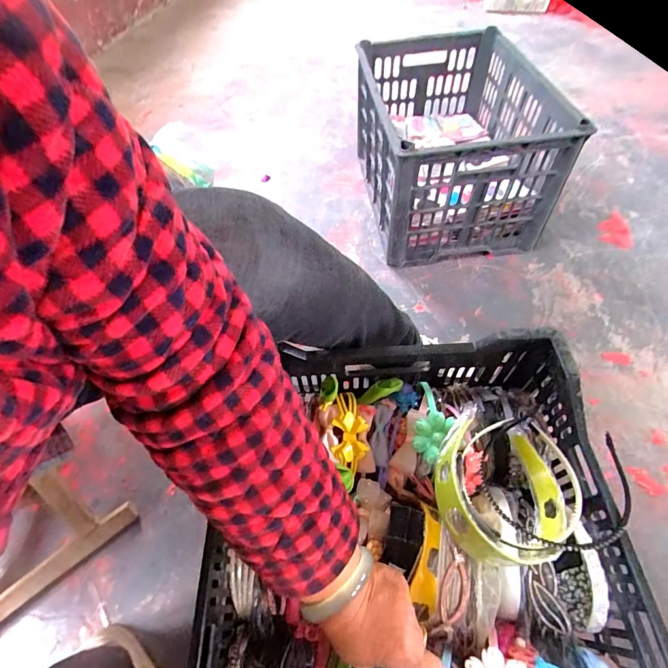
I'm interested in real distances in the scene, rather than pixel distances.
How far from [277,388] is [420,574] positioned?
0.883 feet

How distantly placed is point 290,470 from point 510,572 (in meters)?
0.285

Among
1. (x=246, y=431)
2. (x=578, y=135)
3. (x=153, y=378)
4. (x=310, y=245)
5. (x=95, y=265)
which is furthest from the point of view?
(x=578, y=135)

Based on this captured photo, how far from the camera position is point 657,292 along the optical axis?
768mm

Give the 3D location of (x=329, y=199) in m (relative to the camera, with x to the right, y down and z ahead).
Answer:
(-0.013, -0.355, 0.988)

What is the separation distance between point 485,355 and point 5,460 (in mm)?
451

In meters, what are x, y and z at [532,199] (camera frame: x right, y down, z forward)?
(0.387, -0.263, 0.733)

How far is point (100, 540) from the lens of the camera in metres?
0.545

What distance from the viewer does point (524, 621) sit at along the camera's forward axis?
1.267ft

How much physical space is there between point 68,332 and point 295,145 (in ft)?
3.941

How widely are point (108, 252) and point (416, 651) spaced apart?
361mm

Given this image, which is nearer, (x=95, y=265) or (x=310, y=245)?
(x=95, y=265)

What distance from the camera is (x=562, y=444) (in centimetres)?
42.1

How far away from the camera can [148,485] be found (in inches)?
24.26

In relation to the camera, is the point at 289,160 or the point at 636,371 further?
the point at 289,160

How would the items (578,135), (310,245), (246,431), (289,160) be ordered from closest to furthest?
(246,431) → (310,245) → (578,135) → (289,160)

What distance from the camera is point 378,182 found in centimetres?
89.0

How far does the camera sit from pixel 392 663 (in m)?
0.294

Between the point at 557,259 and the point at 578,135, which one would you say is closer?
the point at 578,135

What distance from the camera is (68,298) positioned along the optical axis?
0.161 m

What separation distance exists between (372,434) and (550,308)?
0.500m

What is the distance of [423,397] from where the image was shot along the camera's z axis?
1.593ft

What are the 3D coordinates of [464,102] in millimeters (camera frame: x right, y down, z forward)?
(347, -616, 1000)
